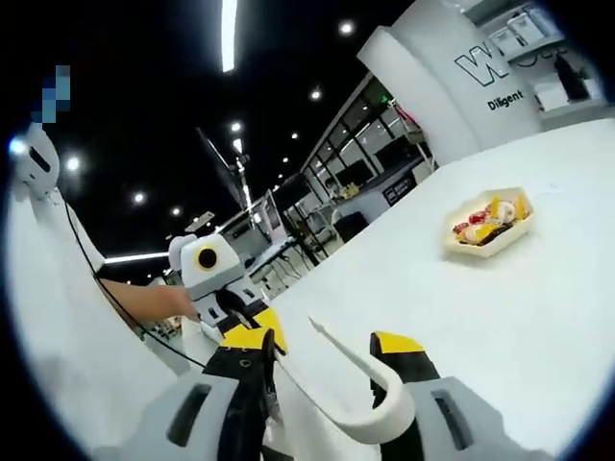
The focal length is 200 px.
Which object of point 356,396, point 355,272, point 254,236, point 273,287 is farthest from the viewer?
point 254,236

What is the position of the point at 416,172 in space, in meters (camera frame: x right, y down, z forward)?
(1.240, -0.873, 2.286)

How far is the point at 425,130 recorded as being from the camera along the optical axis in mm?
2095

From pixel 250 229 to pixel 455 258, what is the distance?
15.940ft

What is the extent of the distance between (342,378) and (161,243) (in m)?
5.772

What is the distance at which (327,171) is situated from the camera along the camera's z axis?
5.267 m

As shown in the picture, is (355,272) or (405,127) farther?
(405,127)

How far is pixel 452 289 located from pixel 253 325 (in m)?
0.262

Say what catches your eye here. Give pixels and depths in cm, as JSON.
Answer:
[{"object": "container", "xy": [488, 230], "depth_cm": 22.4}]

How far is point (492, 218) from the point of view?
0.245m

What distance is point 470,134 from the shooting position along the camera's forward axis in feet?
5.363

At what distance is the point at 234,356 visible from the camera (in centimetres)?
7.1

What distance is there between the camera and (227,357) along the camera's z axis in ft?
0.226

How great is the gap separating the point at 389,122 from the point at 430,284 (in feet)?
12.871

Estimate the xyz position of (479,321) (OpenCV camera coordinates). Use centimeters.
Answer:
(18.1, 9.1, 16.3)

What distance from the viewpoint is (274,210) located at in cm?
94.8

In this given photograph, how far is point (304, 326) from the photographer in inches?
16.42

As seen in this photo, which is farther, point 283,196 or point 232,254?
point 283,196
